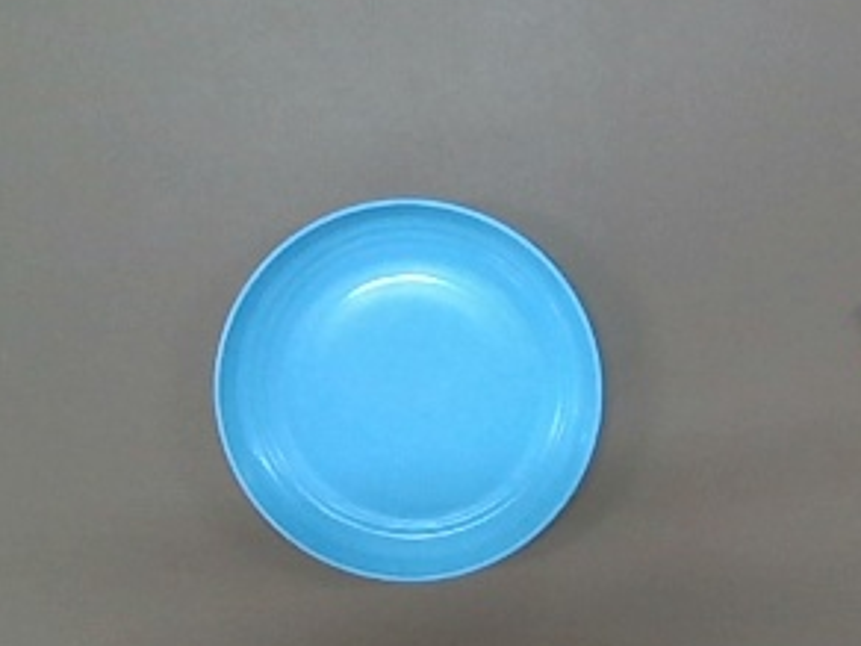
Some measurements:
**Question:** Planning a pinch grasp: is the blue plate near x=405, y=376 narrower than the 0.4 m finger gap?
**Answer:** Yes

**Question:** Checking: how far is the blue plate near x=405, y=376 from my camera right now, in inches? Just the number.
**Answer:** 23.6

